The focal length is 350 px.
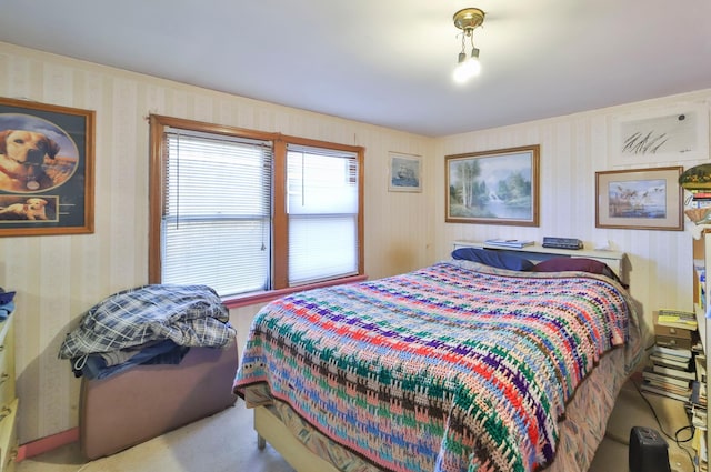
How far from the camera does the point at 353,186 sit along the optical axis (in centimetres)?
368

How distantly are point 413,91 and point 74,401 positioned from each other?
3.13 metres

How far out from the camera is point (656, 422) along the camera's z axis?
2.33m

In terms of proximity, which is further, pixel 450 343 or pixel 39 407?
pixel 39 407

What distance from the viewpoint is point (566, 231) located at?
3.39 metres

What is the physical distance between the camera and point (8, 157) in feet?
6.50

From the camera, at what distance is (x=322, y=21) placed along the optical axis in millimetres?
1719

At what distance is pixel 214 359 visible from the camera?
7.84 feet

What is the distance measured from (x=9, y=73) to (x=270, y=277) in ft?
6.86

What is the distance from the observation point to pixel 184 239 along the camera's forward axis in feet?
8.66

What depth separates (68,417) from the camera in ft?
7.15

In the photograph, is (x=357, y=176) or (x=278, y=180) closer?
(x=278, y=180)

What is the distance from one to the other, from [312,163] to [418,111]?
110 centimetres

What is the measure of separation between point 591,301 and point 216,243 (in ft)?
8.71

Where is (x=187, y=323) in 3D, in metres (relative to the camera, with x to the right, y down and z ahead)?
(-1.04, 0.54, 2.16)

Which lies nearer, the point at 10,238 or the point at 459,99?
the point at 10,238

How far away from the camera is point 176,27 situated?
1.79 m

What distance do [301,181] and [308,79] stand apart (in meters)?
1.02

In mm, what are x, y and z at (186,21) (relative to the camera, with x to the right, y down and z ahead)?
(-839, -1061, 1730)

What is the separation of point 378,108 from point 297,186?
3.34 ft

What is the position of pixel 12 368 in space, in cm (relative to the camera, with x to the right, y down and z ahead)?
(-186, 72, 190)

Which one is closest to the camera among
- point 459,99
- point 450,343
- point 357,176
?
point 450,343

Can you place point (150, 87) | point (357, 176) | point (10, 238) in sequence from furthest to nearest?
point (357, 176) > point (150, 87) > point (10, 238)
